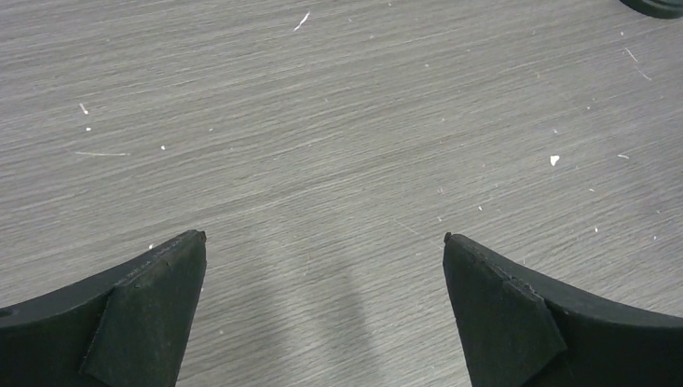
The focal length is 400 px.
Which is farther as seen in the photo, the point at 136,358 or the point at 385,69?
the point at 385,69

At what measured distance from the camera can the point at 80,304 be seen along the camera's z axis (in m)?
0.08

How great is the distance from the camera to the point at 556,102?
354mm

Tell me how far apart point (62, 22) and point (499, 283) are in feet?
1.23

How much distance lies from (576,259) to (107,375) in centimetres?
31.9

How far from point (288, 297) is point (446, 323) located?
10.9 centimetres

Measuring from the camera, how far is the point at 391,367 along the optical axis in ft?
0.86

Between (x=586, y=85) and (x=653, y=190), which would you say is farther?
(x=586, y=85)

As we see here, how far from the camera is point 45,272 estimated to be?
25.1 centimetres

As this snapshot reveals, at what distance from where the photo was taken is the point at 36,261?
25.2 centimetres

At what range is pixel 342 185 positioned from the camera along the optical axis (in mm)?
300

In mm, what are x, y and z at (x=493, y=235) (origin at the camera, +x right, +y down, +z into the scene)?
(113, 31, 303)

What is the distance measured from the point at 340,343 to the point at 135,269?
0.611 feet

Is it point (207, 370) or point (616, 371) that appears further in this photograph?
point (207, 370)

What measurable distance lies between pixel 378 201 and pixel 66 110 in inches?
9.46

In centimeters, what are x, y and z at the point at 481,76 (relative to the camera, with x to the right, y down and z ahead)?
(12.1, -10.2, 35.2)

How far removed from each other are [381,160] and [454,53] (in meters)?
0.13

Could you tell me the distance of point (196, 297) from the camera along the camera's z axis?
14.0 cm

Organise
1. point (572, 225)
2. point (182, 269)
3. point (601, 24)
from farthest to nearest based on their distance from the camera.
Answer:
point (601, 24) > point (572, 225) > point (182, 269)

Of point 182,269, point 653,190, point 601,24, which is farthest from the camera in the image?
point 601,24

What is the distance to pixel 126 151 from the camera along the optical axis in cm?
28.5

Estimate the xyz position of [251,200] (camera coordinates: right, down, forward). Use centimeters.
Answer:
(-6.5, 0.5, 28.6)

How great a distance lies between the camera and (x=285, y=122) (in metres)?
0.31
